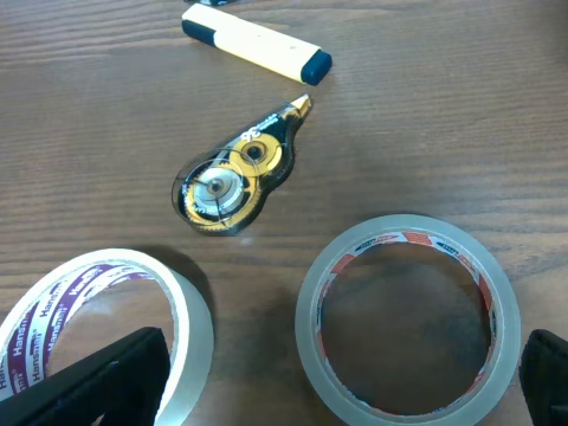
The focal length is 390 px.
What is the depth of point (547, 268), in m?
0.175
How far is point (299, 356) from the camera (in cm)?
17.1
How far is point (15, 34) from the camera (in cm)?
30.9
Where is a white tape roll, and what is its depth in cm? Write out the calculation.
Pixel: (400, 228)
Opposite edges: (296, 320), (518, 320)
Span in the image = 518 - 296 = 222 px
Real span ≈ 9.3 cm
Distance = focal length * real span / span in the image = 390 * 9.3 / 222 = 16.3 cm
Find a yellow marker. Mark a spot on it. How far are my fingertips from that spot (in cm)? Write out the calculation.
Where the fingertips would meet: pixel (337, 349), depth ≈ 9.5 cm
Yellow marker: pixel (279, 52), depth ≈ 24.3 cm
Ahead = object depth - fingertip depth = 24.3 - 9.5 = 14.8 cm
Right of the fingertips ≈ -3.8 cm
Down from the fingertips ≈ -13.6 cm
Total distance = sqrt(ahead^2 + right^2 + down^2) = sqrt(14.8^2 + (-3.8)^2 + (-13.6)^2) = 20.5 cm
